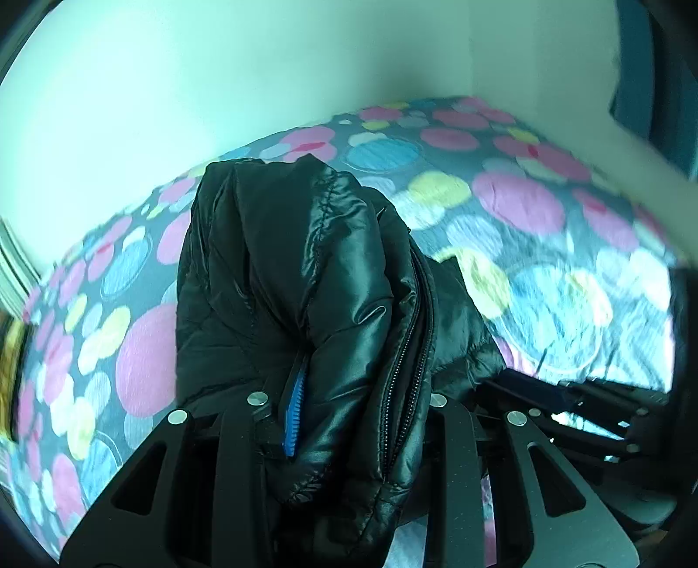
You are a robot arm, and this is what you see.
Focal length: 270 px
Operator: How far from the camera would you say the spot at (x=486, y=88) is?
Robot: 665 millimetres
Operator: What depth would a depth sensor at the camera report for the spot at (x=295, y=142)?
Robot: 589 millimetres
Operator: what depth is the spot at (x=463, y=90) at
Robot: 728 millimetres
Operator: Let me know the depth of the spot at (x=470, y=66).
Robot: 658 millimetres
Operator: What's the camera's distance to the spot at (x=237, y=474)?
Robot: 46 millimetres
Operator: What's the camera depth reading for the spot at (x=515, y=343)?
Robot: 214 millimetres
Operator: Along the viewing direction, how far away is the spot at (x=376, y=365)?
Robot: 95 millimetres
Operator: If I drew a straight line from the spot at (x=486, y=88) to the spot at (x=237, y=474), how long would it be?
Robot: 1072 millimetres
